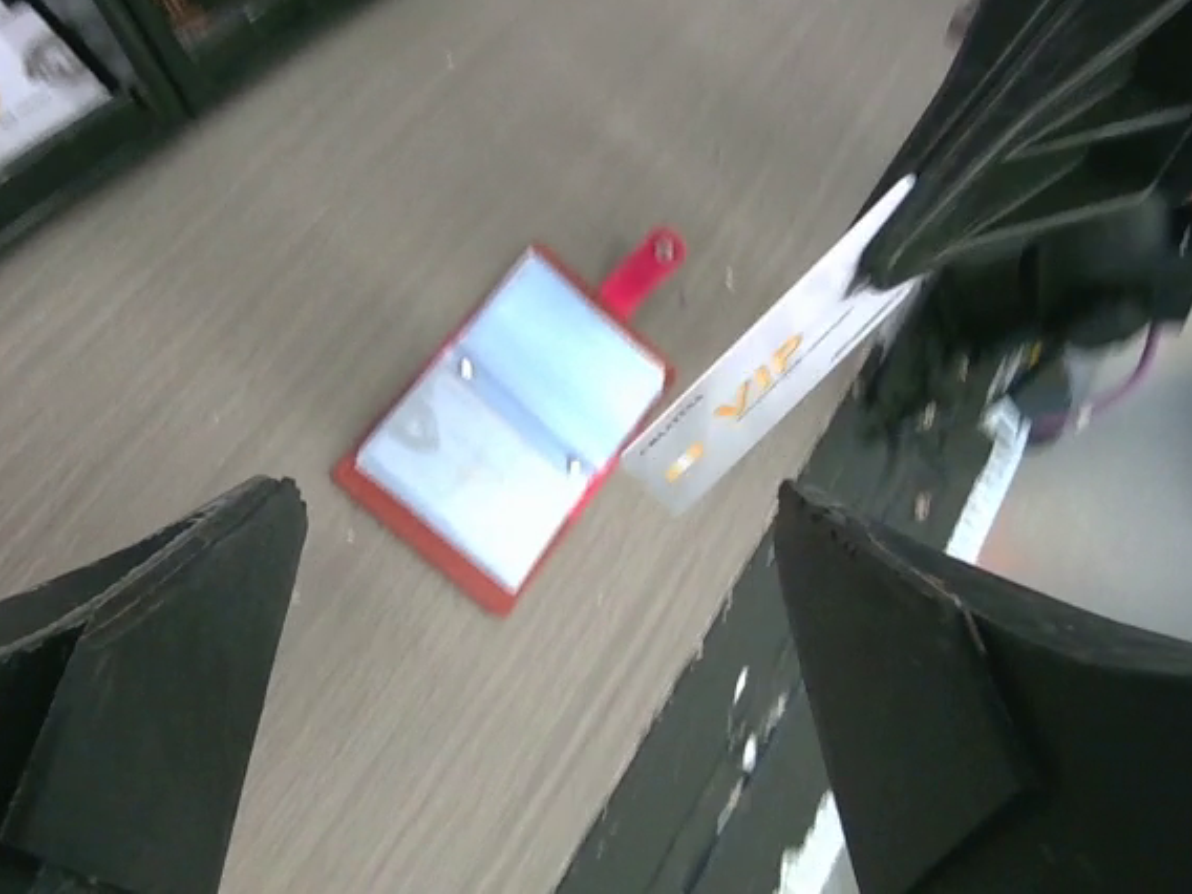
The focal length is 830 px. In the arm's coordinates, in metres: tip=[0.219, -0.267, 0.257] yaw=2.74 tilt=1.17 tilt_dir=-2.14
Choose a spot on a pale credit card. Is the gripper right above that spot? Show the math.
Pale credit card: pixel (819, 322)
Spot straight below the gripper: (349, 567)
Gap right in the picture ≈ 0.073 m
Gap up in the picture ≈ 0.044 m
Picture right, in the arm's axes = (cos(yaw), sin(yaw)) = (cos(2.74), sin(2.74)) = (-0.920, 0.391)
Picture up, in the arm's axes = (-sin(yaw), cos(yaw)) = (-0.391, -0.920)
Move = gap right × picture right + gap up × picture up = 0.073 × (-0.920, 0.391) + 0.044 × (-0.391, -0.920) = (-0.084, -0.012) m
Target = tip + move = (0.219, -0.267) + (-0.084, -0.012) = (0.135, -0.279) m
Length of the move = √((-0.084)² + (-0.012)²) = 0.085 m
Lined up (within 0.02 m)? 0.085 ≥ 0.02, so no
